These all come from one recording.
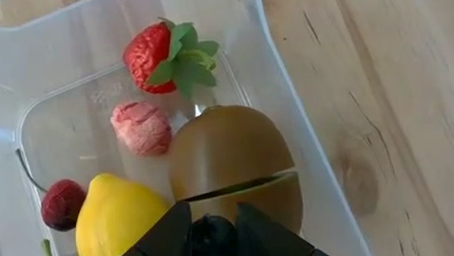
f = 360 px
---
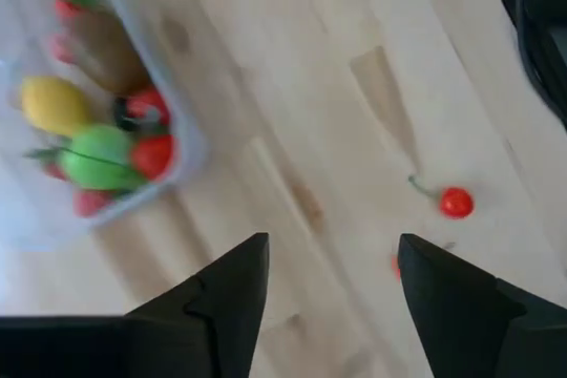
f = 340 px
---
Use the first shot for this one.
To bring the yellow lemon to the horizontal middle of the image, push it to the right.
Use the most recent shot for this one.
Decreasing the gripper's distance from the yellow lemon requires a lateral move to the left.
